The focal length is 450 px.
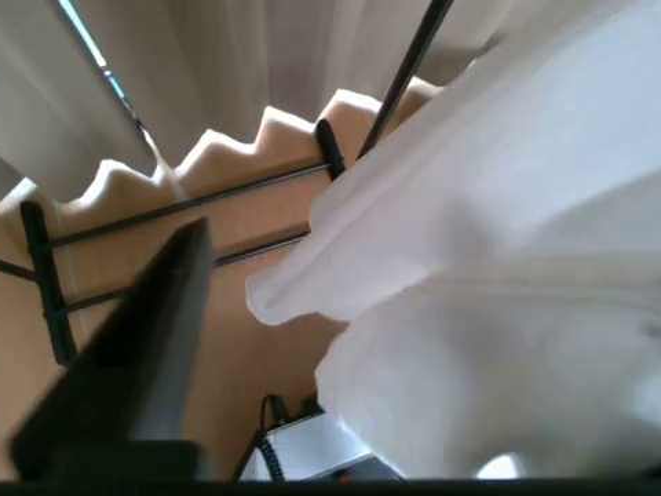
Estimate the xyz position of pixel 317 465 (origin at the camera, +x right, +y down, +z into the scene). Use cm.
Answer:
(-2.4, 38.3, 79.2)

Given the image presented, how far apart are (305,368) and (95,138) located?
0.699 meters

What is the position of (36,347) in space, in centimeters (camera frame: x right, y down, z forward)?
(-67.9, 23.1, 100.1)

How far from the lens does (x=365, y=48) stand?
3.376 feet

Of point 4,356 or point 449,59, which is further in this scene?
point 449,59

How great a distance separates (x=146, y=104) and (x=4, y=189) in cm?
47.4

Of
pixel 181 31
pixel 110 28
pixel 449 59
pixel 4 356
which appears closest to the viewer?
pixel 110 28

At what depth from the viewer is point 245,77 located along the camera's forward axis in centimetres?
87.1

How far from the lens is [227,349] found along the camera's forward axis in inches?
41.82

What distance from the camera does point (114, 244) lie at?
1071 millimetres

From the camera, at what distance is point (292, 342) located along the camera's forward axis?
1087mm

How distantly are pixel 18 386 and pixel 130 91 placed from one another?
0.724 metres

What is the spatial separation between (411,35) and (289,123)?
385 millimetres

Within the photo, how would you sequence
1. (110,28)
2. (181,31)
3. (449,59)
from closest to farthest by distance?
1. (110,28)
2. (181,31)
3. (449,59)

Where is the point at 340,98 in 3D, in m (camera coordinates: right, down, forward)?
(0.026, -0.404, 1.221)

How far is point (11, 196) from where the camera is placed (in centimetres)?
104.8

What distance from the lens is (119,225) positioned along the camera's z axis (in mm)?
1075

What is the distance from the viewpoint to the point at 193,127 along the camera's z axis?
1041mm

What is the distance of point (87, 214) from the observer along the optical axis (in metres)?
1.076

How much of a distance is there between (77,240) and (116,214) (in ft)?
0.357

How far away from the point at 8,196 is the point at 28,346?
1.204 ft

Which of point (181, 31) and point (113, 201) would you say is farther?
point (113, 201)

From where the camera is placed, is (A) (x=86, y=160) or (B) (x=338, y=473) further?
(A) (x=86, y=160)
